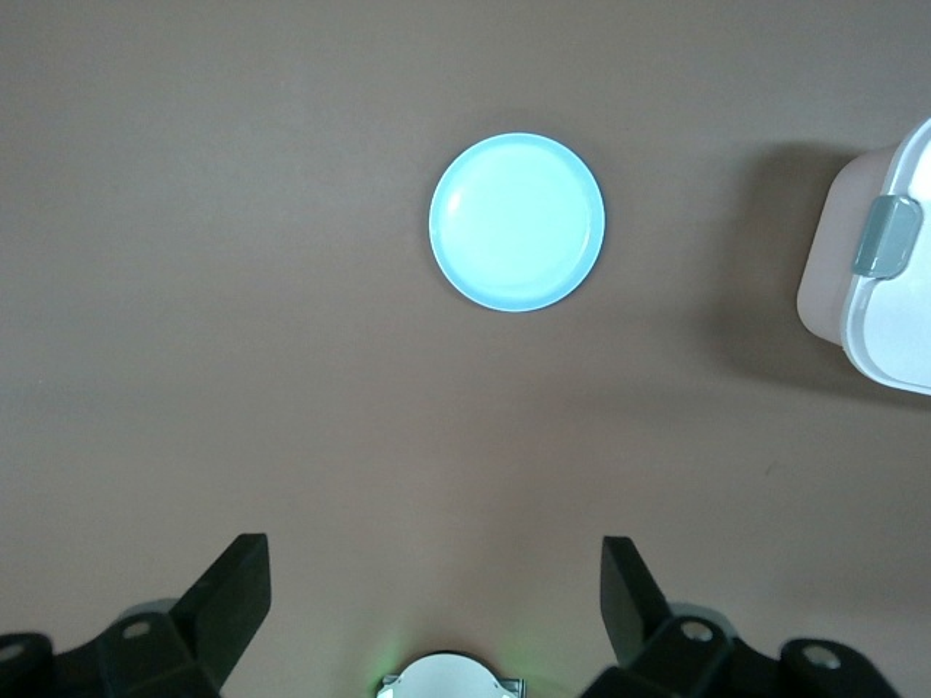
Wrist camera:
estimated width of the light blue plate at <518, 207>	185 mm.
